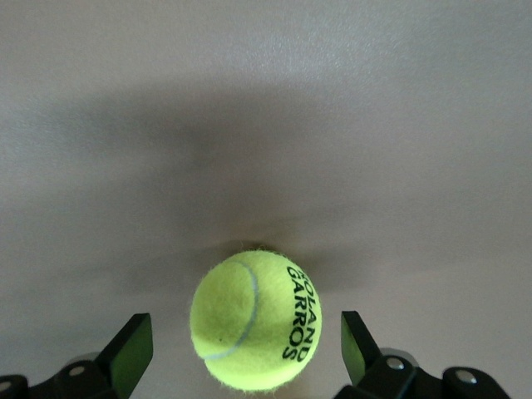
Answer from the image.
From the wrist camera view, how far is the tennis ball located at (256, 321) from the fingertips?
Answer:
approximately 2.4 centimetres
